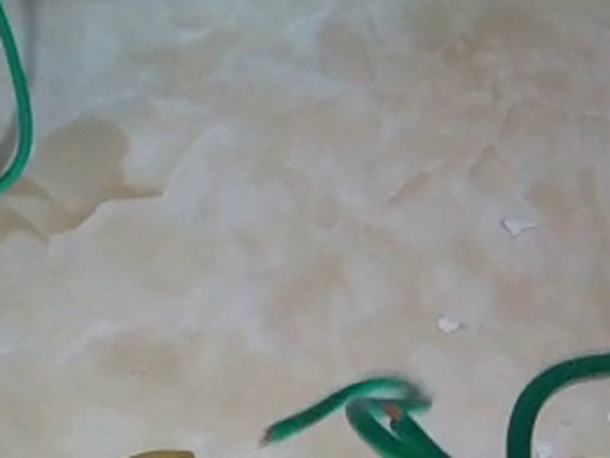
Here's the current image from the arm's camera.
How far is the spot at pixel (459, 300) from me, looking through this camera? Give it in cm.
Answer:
30.7
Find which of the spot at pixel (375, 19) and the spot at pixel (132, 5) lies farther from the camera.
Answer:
spot at pixel (375, 19)
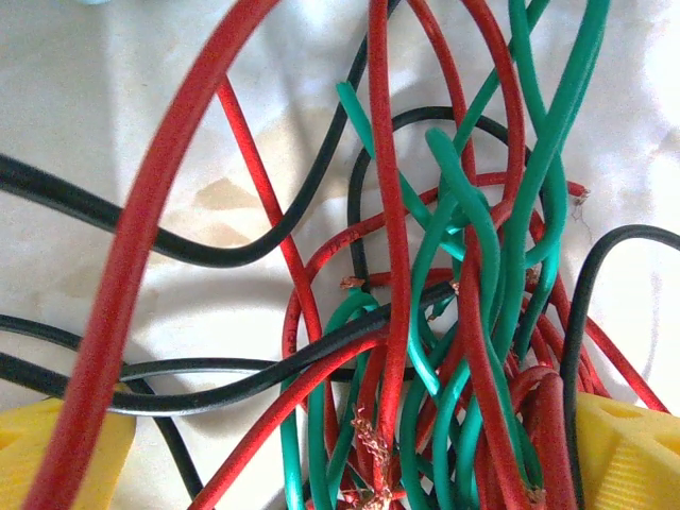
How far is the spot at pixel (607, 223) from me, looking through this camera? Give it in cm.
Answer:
11.7
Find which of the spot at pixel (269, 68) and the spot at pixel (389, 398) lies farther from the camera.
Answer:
spot at pixel (269, 68)
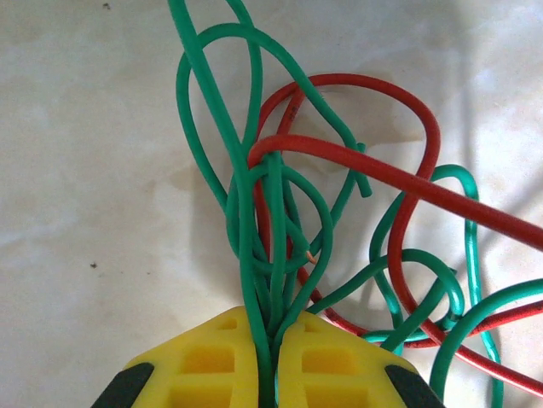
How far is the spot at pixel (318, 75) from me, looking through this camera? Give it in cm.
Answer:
10.1
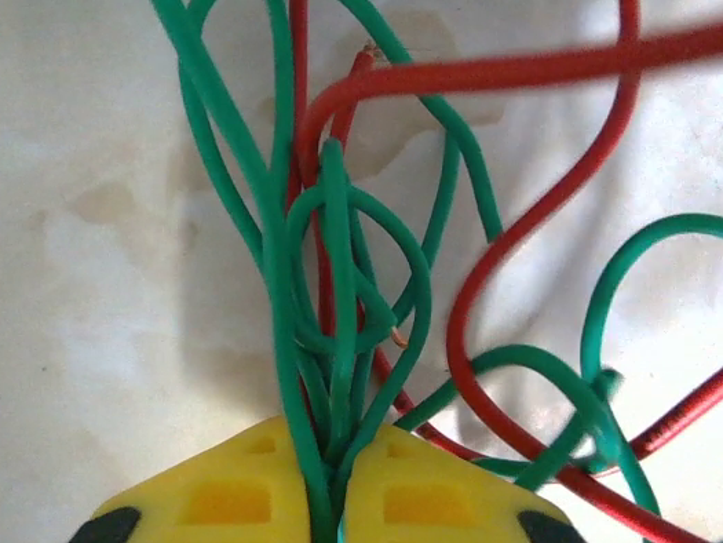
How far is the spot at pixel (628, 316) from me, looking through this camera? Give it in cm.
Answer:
11.6
